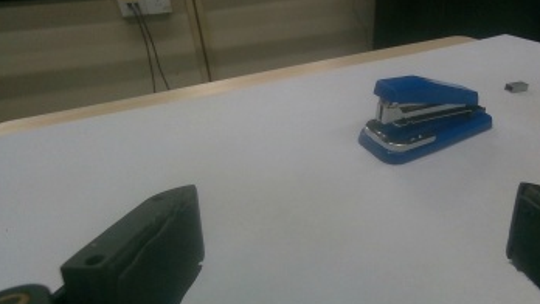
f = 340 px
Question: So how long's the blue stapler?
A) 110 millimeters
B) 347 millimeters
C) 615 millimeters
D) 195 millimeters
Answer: A) 110 millimeters

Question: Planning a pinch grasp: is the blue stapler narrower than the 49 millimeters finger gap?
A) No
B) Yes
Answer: A) No

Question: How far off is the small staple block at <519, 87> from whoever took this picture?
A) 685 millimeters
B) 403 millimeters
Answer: B) 403 millimeters

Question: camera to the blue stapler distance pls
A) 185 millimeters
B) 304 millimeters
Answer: B) 304 millimeters

